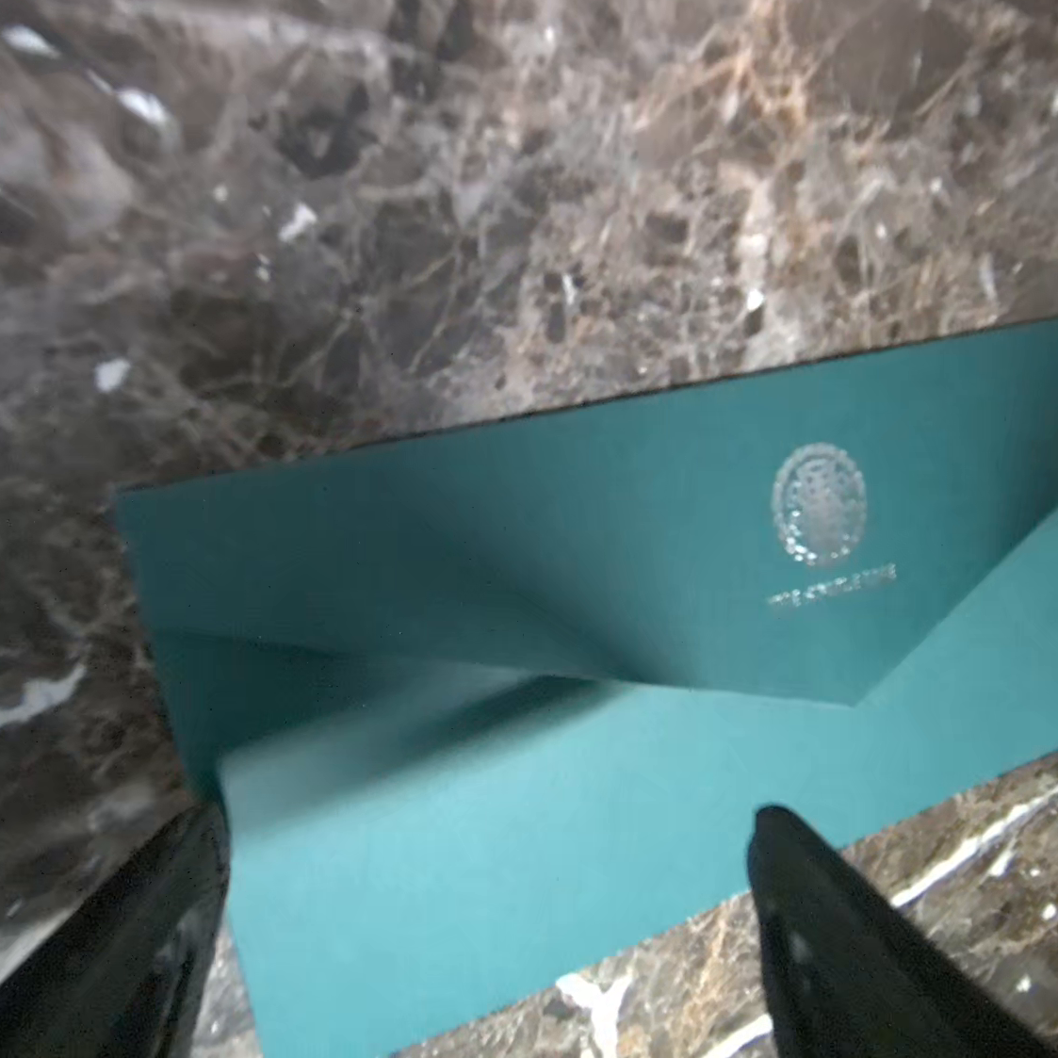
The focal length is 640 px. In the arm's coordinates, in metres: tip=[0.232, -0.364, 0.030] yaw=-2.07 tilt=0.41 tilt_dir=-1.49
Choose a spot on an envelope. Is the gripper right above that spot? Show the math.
Envelope: pixel (610, 533)
Spot straight below the gripper: (442, 770)
Error right in the picture: about 0.030 m
Error up in the picture: about 0.037 m
Picture right, in the arm's axes = (cos(yaw), sin(yaw)) = (cos(-2.07), sin(-2.07)) = (-0.479, -0.878)
Picture up, in the arm's axes = (-sin(yaw), cos(yaw)) = (0.878, -0.479)
Move = error right * picture right + error up * picture up = 0.030 * (-0.479, -0.878) + 0.037 * (0.878, -0.479) = (0.018, -0.044) m
New position = tip + move = (0.232, -0.364) + (0.018, -0.044) = (0.250, -0.408) m
Distance to move = sqrt(0.018^2 + (-0.044)^2) = 0.048 m
Lined up (within 0.02 m)? 0.048 >= 0.02, so no
